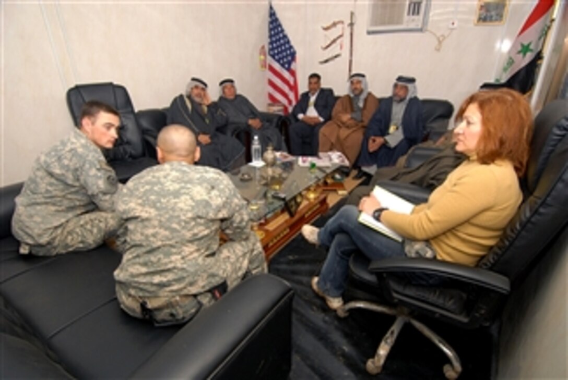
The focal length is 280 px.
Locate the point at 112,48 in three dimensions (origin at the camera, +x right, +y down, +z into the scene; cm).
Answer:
(-164, -136, 270)

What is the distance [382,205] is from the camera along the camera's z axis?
4.27ft

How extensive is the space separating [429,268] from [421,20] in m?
3.51

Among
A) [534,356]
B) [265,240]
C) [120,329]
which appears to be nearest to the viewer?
[534,356]

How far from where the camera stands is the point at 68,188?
1433 millimetres

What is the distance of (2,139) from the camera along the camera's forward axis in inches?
89.2

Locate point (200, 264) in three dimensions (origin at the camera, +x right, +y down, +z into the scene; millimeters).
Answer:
(-300, 267, 1007)

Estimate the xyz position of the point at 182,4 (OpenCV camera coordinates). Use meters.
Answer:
(-1.13, -2.06, 3.13)

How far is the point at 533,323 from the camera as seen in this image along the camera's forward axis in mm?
938

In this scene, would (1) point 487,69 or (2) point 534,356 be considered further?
(1) point 487,69

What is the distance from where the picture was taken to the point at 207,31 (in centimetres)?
345

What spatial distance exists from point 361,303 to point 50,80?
2997 millimetres

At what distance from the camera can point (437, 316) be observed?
1033 millimetres

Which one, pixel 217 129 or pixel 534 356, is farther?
pixel 217 129

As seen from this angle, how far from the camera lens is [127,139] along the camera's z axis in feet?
8.60

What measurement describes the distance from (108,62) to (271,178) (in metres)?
2.02

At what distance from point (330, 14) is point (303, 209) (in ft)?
10.3

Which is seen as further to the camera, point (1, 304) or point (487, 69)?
point (487, 69)

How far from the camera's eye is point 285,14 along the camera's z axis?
4.15 m

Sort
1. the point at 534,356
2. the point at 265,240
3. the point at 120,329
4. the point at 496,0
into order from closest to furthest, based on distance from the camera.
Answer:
the point at 534,356 < the point at 120,329 < the point at 265,240 < the point at 496,0

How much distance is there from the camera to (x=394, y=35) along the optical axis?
355 cm

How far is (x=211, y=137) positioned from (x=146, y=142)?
686mm

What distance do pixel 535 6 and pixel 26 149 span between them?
4.44 meters
